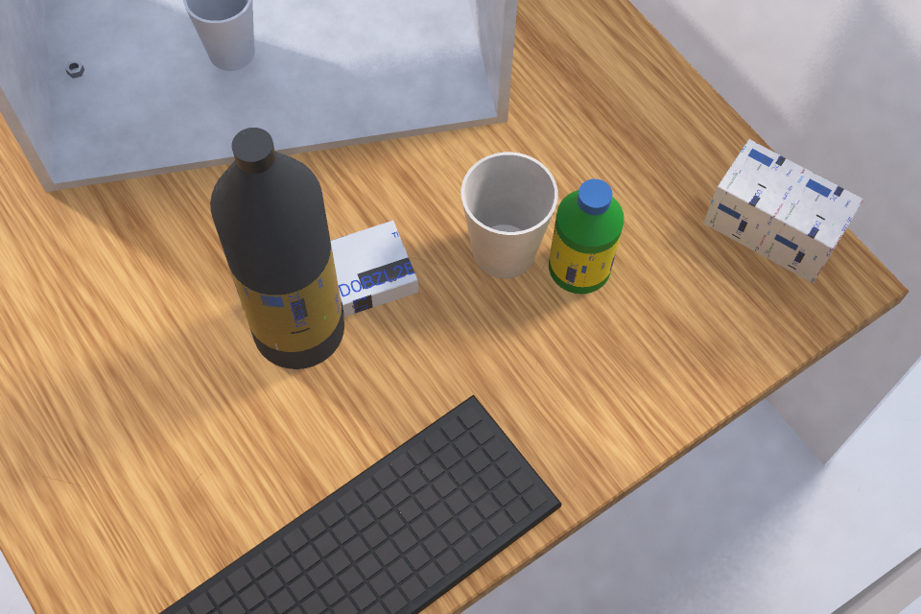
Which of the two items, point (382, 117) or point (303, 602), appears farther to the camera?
point (382, 117)

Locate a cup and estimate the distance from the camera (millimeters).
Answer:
[507, 207], 1175 millimeters

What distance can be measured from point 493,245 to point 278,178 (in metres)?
0.268

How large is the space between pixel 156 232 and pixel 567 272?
1.345ft

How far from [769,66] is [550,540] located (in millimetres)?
771

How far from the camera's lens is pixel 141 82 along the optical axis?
1.260 meters

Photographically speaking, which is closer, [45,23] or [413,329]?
[413,329]

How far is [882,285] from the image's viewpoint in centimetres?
117.8

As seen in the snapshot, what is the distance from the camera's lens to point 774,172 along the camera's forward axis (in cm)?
115.1

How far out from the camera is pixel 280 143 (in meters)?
1.229

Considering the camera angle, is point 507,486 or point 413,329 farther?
point 413,329

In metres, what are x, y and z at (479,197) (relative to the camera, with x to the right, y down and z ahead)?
(0.018, -0.105, 1.143)

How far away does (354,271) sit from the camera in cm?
114.7

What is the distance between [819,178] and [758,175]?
0.193 feet

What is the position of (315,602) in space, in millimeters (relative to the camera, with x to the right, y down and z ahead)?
(-123, 250, 1018)

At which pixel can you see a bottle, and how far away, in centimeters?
[279,252], 93.0 centimeters

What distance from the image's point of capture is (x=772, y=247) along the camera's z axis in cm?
116.8

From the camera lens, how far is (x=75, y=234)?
1.192 m

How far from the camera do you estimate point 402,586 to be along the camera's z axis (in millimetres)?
1025
